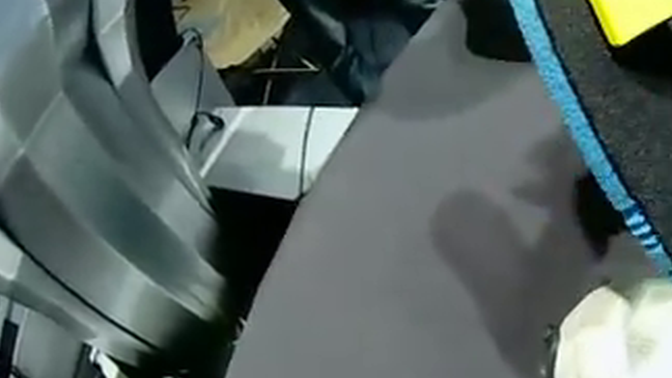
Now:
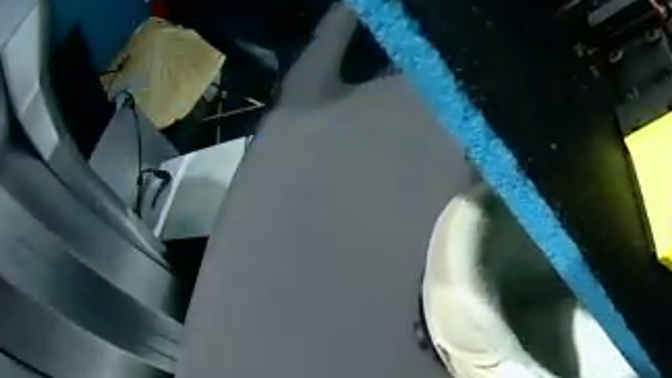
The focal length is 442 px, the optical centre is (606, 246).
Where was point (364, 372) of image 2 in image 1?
[447, 375]
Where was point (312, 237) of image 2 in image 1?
[407, 246]
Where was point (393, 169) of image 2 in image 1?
[491, 203]
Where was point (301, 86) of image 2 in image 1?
[400, 93]
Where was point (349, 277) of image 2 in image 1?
[442, 291]
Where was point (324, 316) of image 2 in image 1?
[414, 320]
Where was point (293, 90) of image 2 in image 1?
[391, 95]
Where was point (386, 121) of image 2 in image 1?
[486, 156]
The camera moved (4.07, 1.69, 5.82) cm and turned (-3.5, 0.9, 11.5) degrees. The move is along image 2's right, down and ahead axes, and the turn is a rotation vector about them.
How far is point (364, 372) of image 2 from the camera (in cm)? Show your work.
In image 1: (447, 375)
Lens distortion: too large to triangulate
Estimated depth ~ 19.9 cm
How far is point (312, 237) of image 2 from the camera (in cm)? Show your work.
In image 1: (407, 246)
Lens distortion: too large to triangulate
Estimated depth ~ 23.8 cm
